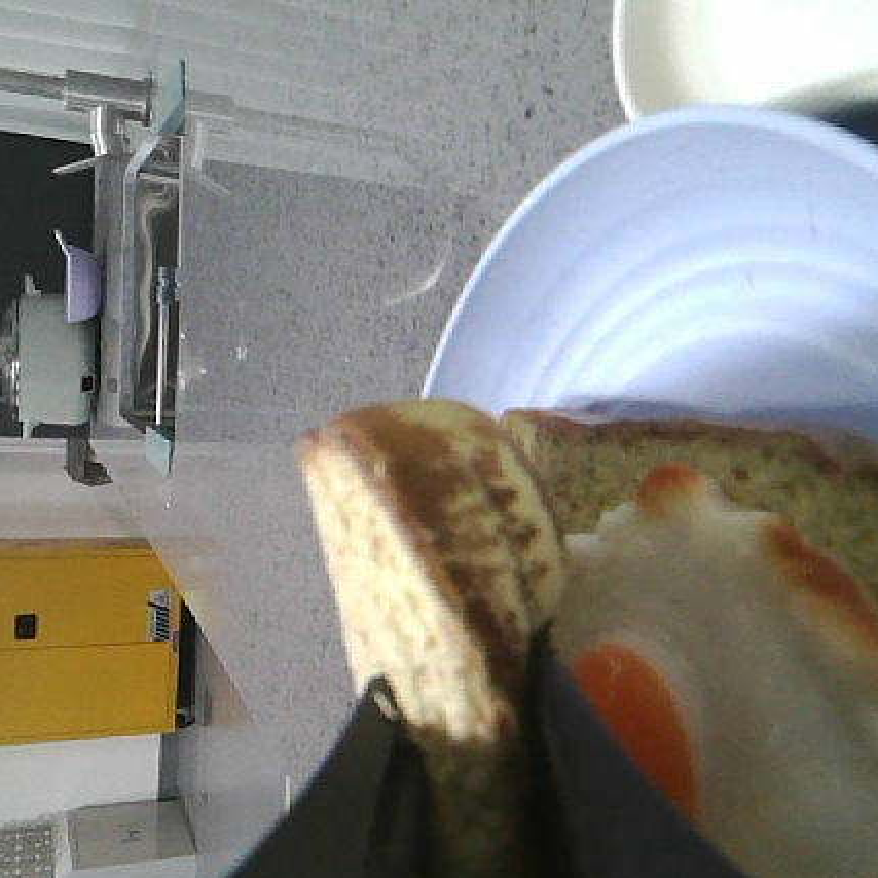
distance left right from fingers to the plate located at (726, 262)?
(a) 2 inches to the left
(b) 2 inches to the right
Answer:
b
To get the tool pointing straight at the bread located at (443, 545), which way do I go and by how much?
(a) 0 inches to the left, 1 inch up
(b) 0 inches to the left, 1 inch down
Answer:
a
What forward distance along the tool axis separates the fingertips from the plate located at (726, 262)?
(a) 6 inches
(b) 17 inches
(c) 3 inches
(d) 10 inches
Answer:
c
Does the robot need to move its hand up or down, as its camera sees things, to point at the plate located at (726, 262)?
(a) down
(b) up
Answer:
b
